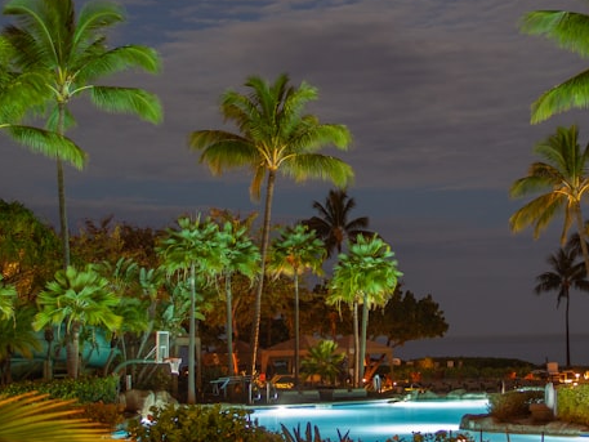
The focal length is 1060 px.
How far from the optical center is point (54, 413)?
395 centimetres

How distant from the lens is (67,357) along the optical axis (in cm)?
3268

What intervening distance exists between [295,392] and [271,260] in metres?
9.06

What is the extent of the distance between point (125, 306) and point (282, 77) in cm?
1024

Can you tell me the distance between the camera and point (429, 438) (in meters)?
9.64

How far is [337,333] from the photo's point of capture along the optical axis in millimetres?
52460

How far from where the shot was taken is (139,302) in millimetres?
30057

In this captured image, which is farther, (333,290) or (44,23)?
(333,290)

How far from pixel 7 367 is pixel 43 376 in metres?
2.03

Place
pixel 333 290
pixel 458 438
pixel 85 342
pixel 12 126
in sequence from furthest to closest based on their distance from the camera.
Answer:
pixel 333 290, pixel 85 342, pixel 12 126, pixel 458 438

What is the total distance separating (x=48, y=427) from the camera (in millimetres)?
3758

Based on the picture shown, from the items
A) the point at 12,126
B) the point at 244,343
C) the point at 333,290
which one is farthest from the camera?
the point at 244,343

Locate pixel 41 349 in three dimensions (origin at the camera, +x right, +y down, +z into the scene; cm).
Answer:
(-729, 372, 3208)

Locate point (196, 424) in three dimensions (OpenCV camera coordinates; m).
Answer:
(-0.79, 1.67, 8.98)

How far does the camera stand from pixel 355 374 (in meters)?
38.6

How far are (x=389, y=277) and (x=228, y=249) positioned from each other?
6.62m

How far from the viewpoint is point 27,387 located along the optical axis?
24.7 metres

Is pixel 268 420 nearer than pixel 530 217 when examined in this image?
Yes

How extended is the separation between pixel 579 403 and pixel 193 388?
13649 mm

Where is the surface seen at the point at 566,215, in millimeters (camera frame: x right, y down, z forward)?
(9902, -170, 37819)

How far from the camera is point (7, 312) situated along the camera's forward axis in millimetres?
25182

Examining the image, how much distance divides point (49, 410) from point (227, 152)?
31.4m

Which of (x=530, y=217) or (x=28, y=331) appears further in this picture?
(x=530, y=217)
